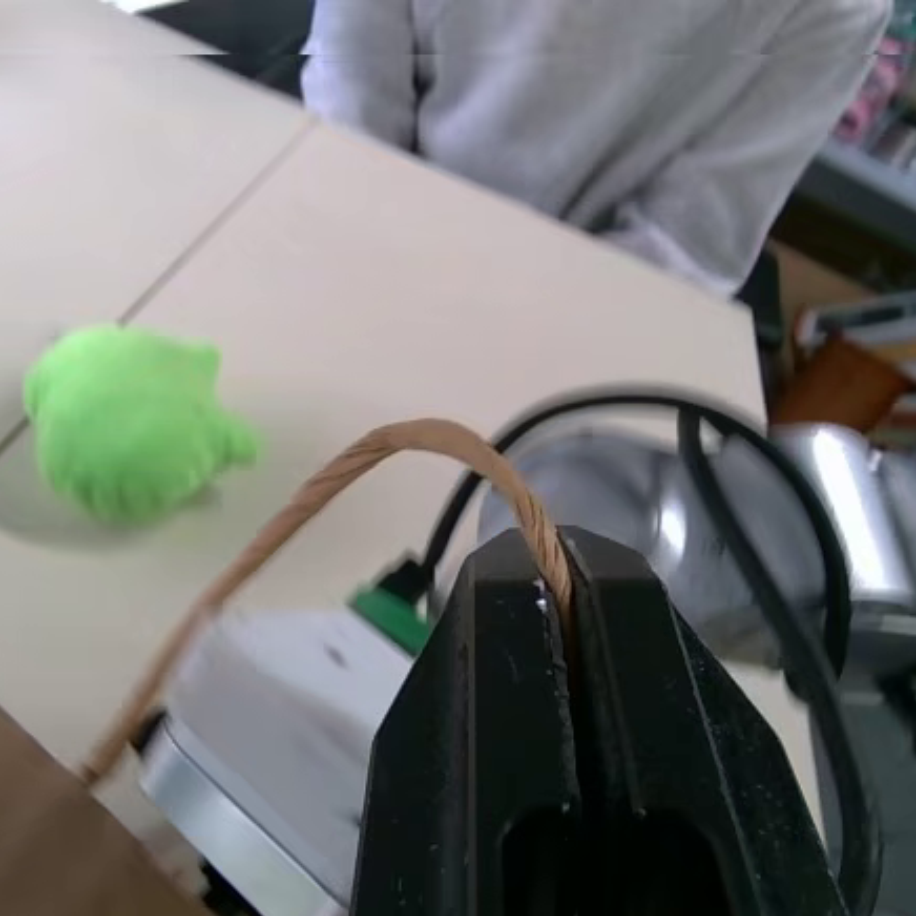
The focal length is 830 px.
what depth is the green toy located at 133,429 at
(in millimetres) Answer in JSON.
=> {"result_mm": 309}
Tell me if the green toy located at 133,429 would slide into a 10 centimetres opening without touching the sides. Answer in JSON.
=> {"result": true}
